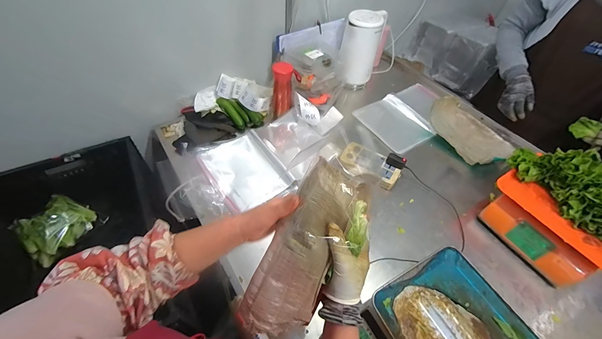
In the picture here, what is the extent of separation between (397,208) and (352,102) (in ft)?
1.864

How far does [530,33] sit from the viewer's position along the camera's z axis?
2.938ft

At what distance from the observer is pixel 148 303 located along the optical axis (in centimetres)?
35.4

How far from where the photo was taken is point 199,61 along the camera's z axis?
1.150 m

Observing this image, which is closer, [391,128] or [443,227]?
[443,227]

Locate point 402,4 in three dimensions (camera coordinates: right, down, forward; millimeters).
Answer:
(456, -738, 1208)

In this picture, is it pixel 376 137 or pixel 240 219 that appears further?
pixel 376 137

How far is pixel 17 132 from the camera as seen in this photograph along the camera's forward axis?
75.7cm

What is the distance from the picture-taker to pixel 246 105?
91.2cm

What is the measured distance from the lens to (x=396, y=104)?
1017mm

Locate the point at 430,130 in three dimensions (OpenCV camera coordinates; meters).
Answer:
(0.464, -0.138, 0.965)

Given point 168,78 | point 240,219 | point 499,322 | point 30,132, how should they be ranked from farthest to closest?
1. point 168,78
2. point 30,132
3. point 499,322
4. point 240,219

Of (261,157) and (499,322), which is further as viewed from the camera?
(261,157)

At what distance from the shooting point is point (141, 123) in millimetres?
1140

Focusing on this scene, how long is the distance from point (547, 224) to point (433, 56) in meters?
0.978

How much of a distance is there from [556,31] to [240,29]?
39.29 inches

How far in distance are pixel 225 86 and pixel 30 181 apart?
610 mm

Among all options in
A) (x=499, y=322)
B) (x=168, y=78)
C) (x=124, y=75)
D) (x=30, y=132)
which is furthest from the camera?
(x=168, y=78)

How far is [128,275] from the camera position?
34.6cm

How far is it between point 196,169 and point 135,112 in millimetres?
542

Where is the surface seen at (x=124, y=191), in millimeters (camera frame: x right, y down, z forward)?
(-627, 79, 942)

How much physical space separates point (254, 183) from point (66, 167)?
551 millimetres

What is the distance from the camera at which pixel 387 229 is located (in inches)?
28.78
